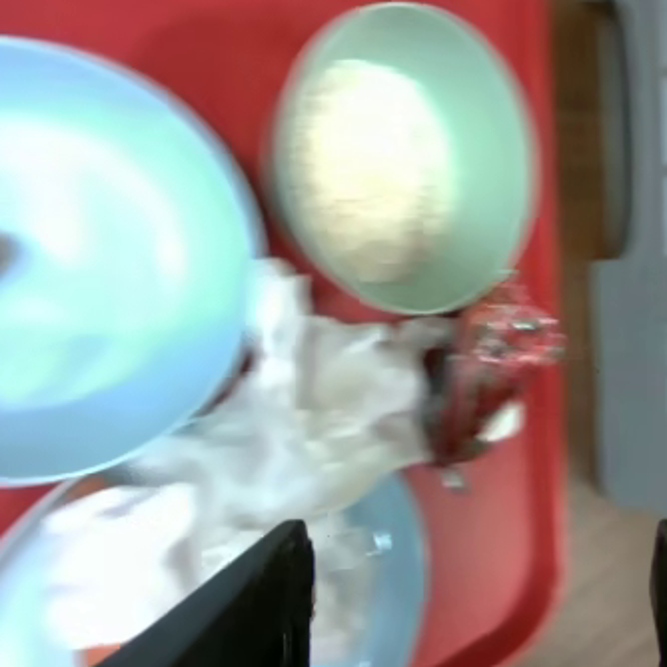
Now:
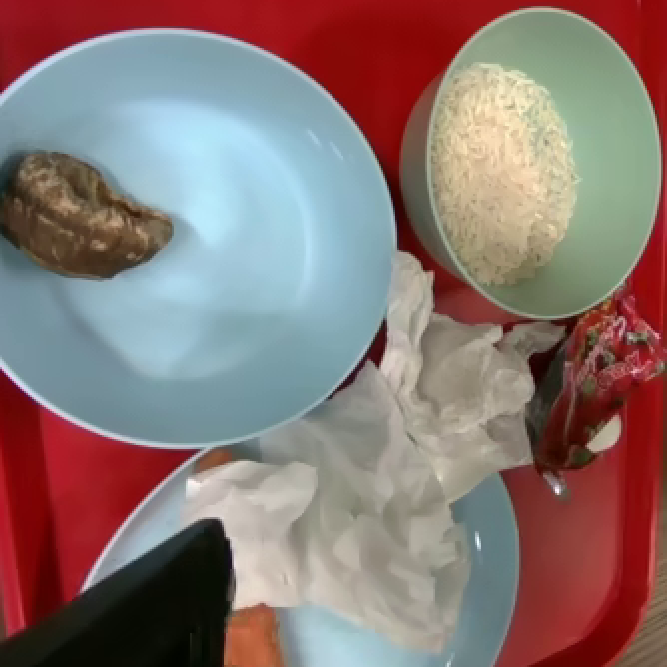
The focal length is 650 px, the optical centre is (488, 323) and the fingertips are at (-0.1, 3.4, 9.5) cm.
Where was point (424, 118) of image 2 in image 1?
[284, 119]
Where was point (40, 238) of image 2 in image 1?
out of view
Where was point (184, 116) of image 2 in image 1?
[7, 129]
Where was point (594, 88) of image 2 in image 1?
[458, 82]
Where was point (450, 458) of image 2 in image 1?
[337, 463]
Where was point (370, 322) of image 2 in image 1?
[231, 332]
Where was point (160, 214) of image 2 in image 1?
out of view
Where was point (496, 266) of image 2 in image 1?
[374, 265]
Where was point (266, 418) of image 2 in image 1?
[131, 440]
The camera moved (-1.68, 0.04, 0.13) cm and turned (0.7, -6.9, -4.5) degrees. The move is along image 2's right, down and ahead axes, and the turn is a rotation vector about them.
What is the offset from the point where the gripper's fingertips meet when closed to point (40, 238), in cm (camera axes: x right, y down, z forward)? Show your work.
In image 1: out of view, so can't triangulate
Depth by eye ≈ 17.4 cm
Right of the camera = (x - centre x) × depth / focal length = (40 - 488) × 17.4 / 650 = -12.0 cm
Down from the camera = (y - centre y) × depth / focal length = (238 - 323) × 17.4 / 650 = -2.3 cm
From the fingertips = (right, down, depth) - fingertips = (-12.0, -2.3, 17.4) - (-0.1, 3.4, 9.5) = (-11.9, -5.7, 7.9) cm
Between the fingers? no
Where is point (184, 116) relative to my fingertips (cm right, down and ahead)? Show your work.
In image 1: (7, 129)
Lens distortion: too large to triangulate
Depth by eye ≈ 21.4 cm
Right of the camera = (x - centre x) × depth / focal length = (184 - 488) × 21.4 / 650 = -10.0 cm
Down from the camera = (y - centre y) × depth / focal length = (116 - 323) × 21.4 / 650 = -6.8 cm
From the fingertips = (right, down, depth) - fingertips = (-10.0, -6.8, 21.4) - (-0.1, 3.4, 9.5) = (-9.9, -10.2, 11.9) cm
Between the fingers? no
